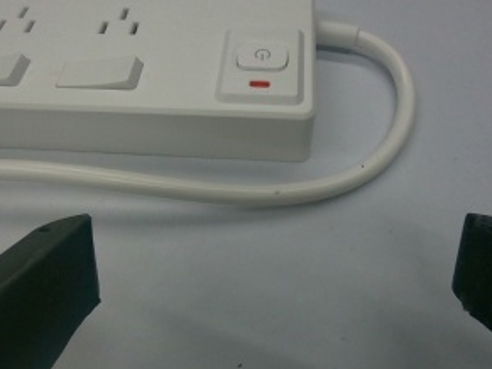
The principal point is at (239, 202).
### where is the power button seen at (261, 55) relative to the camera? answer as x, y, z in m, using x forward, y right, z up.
0.132, 0.008, 0.053

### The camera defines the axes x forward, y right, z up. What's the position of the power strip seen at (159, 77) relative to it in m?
0.133, -0.029, 0.045

